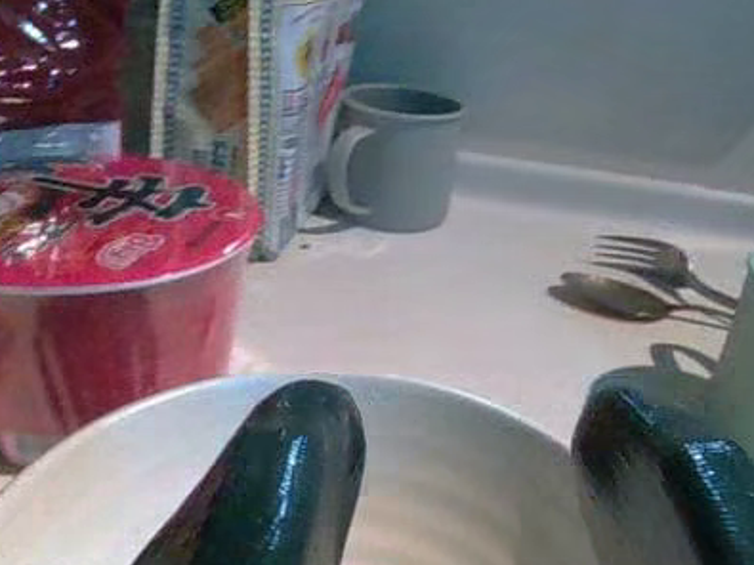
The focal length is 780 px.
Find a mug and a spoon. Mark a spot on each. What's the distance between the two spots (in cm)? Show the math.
Mug: at (396, 144), depth ≈ 49.3 cm
Spoon: at (617, 296), depth ≈ 46.6 cm
Gap across the image ≈ 16.6 cm
Depth gap = 49.3 - 46.6 = 2.7 cm
Straight-line distance = √(gap across the image² + depth gap²) = √(16.6² + 2.7²) = 16.8 cm
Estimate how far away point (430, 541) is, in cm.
22.9
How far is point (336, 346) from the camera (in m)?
0.39
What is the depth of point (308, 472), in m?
0.07
